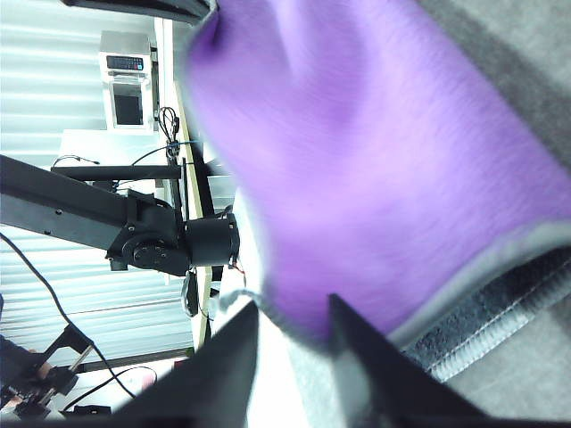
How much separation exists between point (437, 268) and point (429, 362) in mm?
48

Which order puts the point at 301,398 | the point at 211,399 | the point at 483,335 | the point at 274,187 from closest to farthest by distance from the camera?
the point at 211,399, the point at 483,335, the point at 274,187, the point at 301,398

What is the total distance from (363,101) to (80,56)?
273.5cm

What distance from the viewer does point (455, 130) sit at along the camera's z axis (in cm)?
13.1

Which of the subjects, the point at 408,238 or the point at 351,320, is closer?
the point at 351,320

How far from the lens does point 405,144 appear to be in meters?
0.15

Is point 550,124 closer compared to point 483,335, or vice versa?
point 550,124

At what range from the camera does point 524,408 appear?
0.12 m

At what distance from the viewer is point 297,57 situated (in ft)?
0.69

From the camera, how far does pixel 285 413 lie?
1.145 ft

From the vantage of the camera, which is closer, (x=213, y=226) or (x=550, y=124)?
(x=550, y=124)

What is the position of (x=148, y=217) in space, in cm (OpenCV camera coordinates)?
(-16.4, 0.5, 45.8)

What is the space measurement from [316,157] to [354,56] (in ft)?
0.16

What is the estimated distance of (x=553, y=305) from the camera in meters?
0.11

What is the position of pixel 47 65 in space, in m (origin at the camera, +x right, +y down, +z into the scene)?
(-1.468, -0.881, 2.421)

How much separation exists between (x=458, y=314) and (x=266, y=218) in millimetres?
89

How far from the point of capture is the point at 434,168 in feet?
0.45

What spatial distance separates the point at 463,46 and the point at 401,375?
11.2 cm

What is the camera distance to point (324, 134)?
19.0cm

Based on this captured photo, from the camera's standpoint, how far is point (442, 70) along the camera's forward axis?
14.0 centimetres

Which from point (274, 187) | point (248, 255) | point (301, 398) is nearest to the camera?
point (274, 187)

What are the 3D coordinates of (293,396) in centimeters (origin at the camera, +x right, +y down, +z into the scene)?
(0.0, 14.9, 32.9)

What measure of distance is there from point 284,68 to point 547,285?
0.16 m
